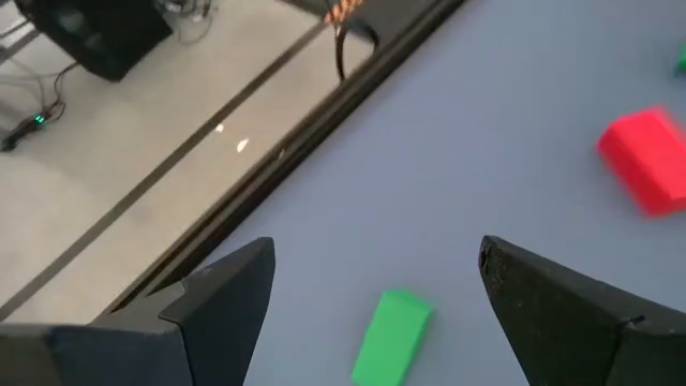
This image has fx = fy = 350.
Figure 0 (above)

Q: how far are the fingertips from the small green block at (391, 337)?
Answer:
It's 12.4 centimetres.
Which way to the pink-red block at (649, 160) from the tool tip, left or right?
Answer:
Right, judging by the image.
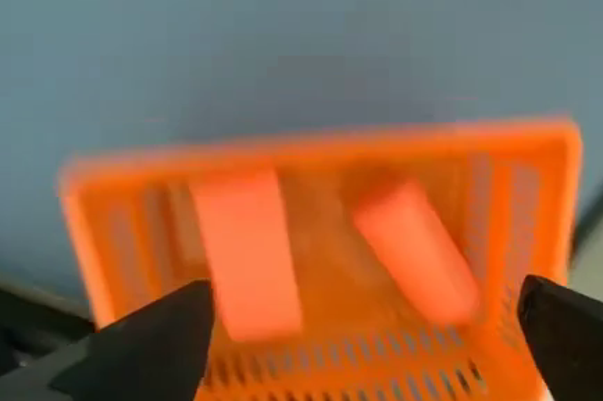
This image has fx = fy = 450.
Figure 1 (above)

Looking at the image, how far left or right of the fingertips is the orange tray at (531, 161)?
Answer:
Should be 5.7 centimetres to the right.
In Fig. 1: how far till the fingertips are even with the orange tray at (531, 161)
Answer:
Approx. 4.9 centimetres.
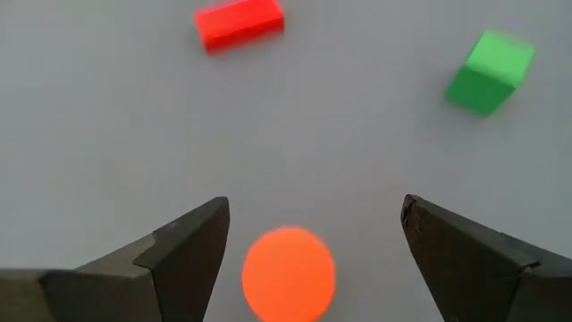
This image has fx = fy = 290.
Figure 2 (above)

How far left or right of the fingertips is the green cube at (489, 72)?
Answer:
9.9 centimetres to the right, approximately.
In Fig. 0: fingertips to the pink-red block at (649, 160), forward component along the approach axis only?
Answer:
Around 10.8 centimetres forward.
